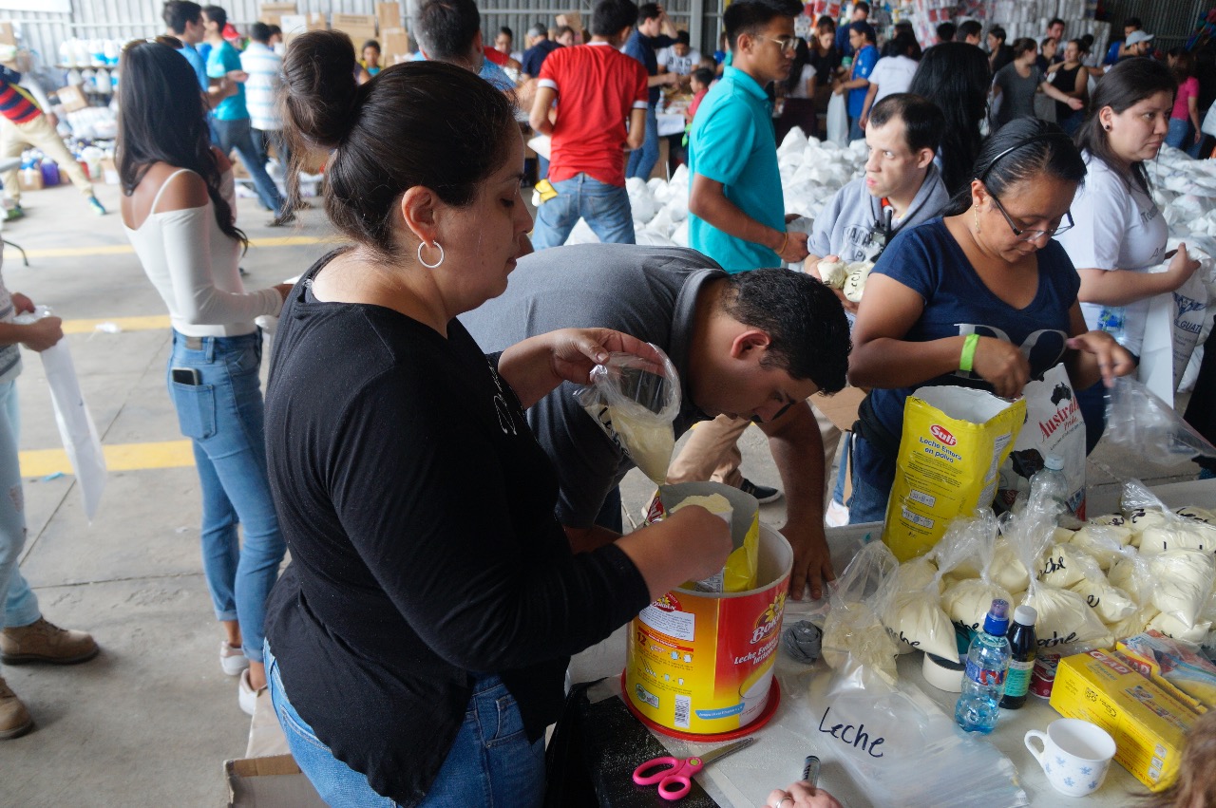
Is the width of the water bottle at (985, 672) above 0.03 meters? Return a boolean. True
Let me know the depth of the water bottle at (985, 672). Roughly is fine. About 1.7 meters.
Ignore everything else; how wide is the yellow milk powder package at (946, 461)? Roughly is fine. About 0.2 meters.
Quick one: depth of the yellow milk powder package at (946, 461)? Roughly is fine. About 2.1 meters.
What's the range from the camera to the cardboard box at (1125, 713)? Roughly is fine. About 1.7 meters.
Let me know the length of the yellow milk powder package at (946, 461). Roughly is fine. About 0.3 meters.
